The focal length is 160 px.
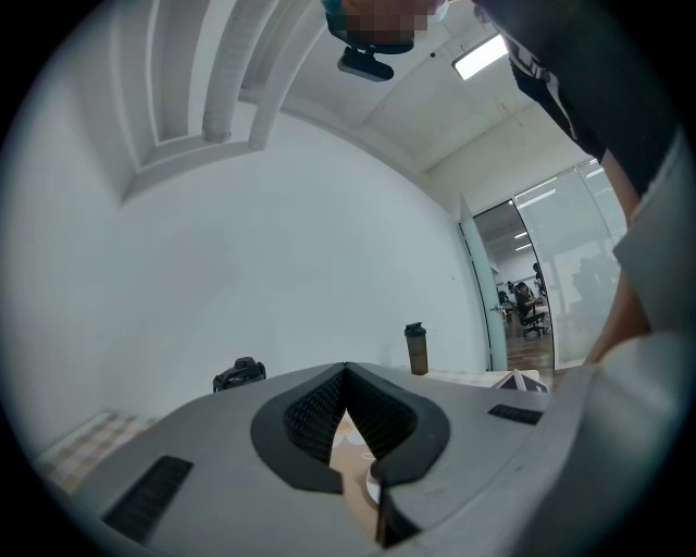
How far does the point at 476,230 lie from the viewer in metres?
1.563

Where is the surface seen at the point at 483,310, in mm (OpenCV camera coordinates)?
(2043, 490, 2069)

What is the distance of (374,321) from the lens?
0.765 m

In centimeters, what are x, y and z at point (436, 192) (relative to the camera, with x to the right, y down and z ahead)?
(153.7, -152.3, 249.2)

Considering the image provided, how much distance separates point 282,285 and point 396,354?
25.62 inches

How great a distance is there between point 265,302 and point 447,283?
5.016 feet

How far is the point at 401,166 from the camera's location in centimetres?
206.0

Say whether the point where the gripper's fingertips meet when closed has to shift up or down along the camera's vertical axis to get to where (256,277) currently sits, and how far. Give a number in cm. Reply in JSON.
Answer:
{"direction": "up", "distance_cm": 5.5}

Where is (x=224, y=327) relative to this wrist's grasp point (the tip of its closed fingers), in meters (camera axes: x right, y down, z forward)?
(-0.381, 0.095, 0.302)

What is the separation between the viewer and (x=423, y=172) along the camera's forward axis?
2.519m

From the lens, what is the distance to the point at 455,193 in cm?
224.3

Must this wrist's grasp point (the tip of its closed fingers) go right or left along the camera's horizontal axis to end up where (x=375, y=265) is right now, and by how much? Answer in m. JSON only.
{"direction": "right", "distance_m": 0.136}

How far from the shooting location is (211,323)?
15.45 inches

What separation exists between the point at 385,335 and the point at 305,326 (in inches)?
16.46

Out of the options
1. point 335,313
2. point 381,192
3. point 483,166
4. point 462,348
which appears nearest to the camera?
point 335,313

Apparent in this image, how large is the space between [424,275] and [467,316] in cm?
93.5

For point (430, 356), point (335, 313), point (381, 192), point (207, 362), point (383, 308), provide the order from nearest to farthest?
point (207, 362), point (335, 313), point (383, 308), point (430, 356), point (381, 192)

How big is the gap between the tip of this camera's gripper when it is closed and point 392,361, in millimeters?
775

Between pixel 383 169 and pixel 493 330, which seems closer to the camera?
pixel 383 169

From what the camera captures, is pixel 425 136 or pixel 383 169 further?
pixel 425 136

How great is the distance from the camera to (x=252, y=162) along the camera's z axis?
59.9 cm

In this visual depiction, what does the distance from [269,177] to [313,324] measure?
2.201 ft

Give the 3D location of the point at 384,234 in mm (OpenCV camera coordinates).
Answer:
(225, -281, 1014)

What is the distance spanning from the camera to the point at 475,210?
2.030 m

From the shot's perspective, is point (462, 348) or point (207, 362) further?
point (462, 348)

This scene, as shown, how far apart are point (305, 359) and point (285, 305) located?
0.661ft

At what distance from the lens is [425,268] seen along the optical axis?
1225 mm
